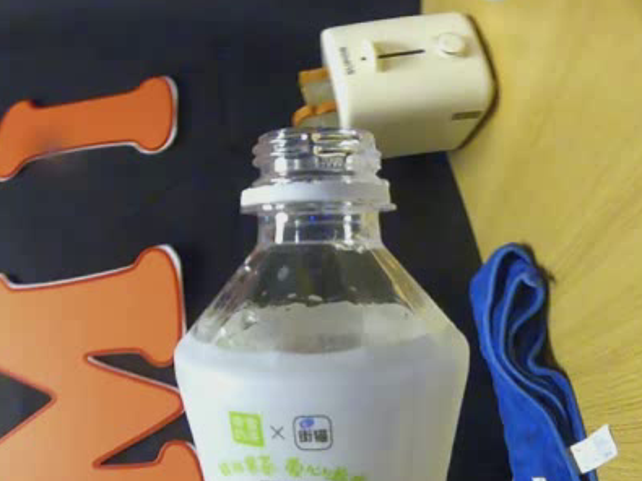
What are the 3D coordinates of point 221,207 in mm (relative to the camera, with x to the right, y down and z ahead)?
(-120, -48, 623)

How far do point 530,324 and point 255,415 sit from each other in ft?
1.45

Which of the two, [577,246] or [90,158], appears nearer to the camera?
[577,246]

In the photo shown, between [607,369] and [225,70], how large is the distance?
646mm

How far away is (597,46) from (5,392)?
724 millimetres

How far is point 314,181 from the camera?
9.9 centimetres

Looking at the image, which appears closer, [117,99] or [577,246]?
[577,246]

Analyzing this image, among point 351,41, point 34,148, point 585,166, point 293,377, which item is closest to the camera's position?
point 293,377

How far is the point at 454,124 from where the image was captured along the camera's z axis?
0.53 meters

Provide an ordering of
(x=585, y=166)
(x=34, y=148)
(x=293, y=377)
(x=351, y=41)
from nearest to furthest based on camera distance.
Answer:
(x=293, y=377), (x=585, y=166), (x=351, y=41), (x=34, y=148)

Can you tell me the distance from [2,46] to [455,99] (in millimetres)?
796

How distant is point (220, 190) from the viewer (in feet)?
2.08

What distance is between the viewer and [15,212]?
631mm

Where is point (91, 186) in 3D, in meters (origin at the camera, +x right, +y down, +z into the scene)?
(-0.301, -0.090, 0.641)

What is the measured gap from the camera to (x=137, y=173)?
0.65m

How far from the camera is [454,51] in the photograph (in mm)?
479

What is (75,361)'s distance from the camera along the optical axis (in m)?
0.54

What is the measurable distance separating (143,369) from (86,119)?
16.32 inches

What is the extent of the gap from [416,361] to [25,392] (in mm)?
601

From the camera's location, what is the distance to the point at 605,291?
33.8 centimetres

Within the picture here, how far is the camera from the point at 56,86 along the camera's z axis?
712 millimetres

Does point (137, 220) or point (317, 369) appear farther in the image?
point (137, 220)

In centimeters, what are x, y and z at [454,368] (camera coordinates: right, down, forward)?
(2.5, 2.6, 9.1)
